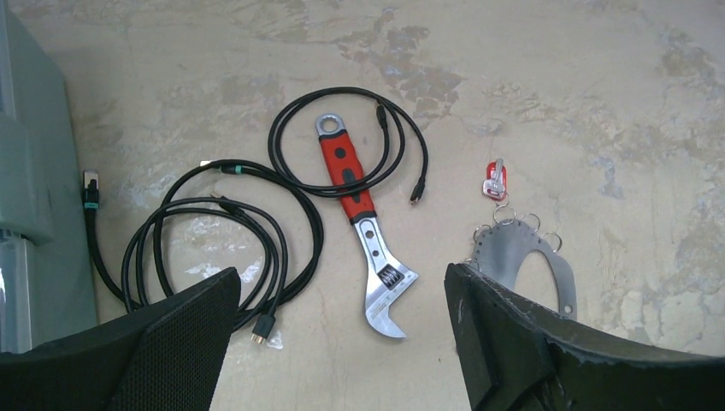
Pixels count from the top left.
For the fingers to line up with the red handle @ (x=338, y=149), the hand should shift 2.3cm to the left.
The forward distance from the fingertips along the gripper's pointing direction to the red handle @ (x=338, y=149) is 23.8cm.
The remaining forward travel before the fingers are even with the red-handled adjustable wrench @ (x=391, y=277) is 11.1cm.
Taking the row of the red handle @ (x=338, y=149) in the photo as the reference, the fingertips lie below it.
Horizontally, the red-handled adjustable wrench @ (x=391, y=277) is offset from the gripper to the right.
